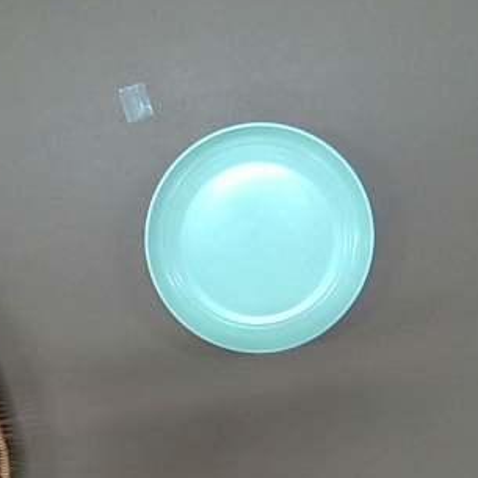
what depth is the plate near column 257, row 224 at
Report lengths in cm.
I'd estimate 53.8cm.
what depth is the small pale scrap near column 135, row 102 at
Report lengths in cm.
I'd estimate 52.5cm.
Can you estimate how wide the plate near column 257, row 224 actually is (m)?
I'd estimate 0.197m.
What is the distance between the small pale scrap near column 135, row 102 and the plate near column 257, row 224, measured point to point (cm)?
Close to 15.0cm.
